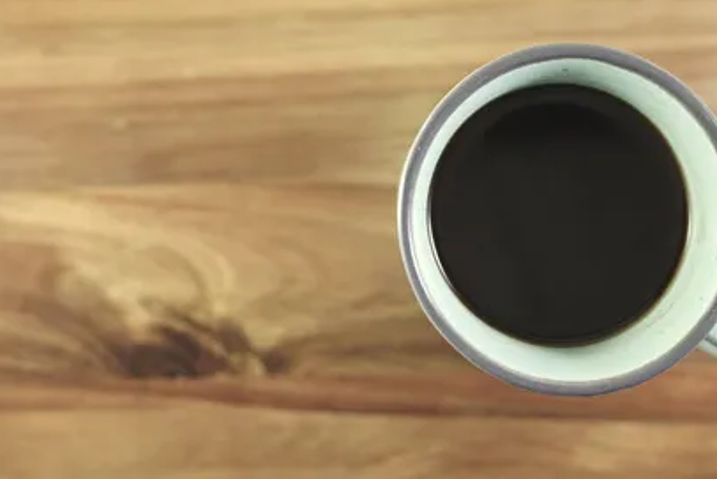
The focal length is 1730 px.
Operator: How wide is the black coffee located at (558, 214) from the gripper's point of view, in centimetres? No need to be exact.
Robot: 7 centimetres
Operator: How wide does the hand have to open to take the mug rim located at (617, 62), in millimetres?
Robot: 84 millimetres
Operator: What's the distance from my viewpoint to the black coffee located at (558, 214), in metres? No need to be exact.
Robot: 0.47 metres
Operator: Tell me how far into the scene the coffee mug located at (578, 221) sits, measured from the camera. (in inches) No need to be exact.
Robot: 18 inches
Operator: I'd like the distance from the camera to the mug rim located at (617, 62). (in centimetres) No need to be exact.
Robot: 41 centimetres
